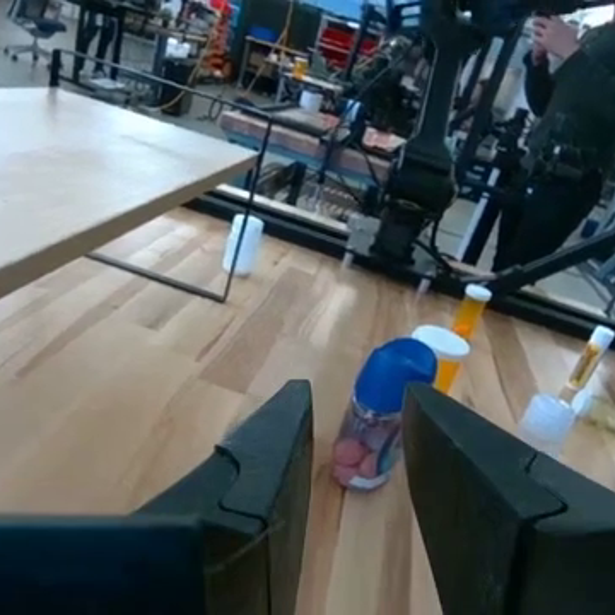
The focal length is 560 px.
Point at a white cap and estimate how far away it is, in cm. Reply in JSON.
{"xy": [455, 351], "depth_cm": 42.7}
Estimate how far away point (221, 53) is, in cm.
359.5
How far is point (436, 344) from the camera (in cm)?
43.2
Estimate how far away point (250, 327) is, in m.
0.509
